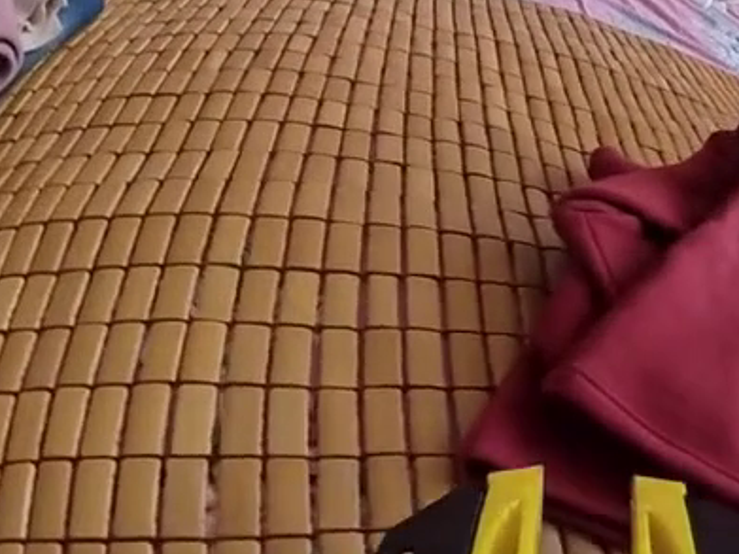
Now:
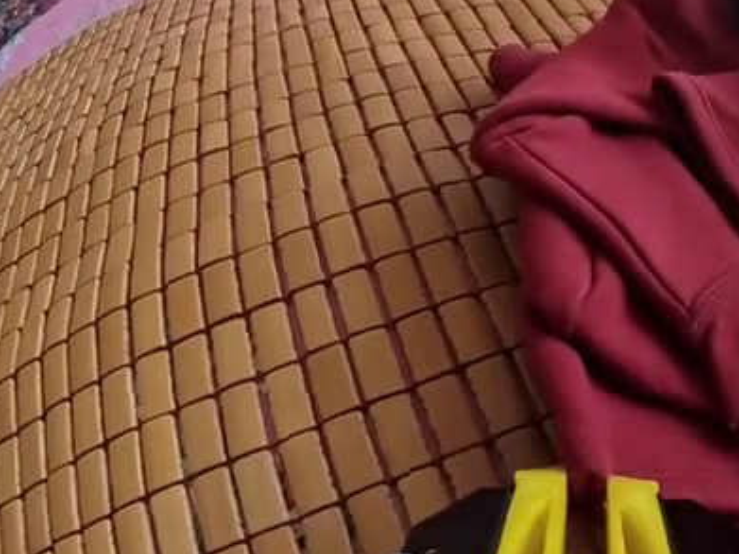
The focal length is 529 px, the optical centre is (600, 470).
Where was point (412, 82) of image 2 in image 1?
[510, 149]
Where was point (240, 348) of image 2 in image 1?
[308, 298]
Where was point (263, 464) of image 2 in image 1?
[298, 400]
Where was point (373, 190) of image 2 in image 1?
[458, 221]
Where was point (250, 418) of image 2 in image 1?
[298, 358]
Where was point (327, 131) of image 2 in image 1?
[431, 157]
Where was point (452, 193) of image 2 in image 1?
[521, 251]
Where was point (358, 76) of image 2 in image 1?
[467, 123]
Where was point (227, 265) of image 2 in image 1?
[317, 225]
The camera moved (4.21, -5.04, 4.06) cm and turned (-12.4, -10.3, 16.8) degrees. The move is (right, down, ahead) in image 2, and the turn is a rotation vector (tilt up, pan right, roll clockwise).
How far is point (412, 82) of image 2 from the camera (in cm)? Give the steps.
Match in image 1: (510, 149)
Lens distortion: too large to triangulate
Depth ≈ 33.7 cm
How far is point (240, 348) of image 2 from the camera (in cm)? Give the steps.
Match in image 1: (308, 298)
Lens distortion: too large to triangulate
Depth ≈ 25.2 cm
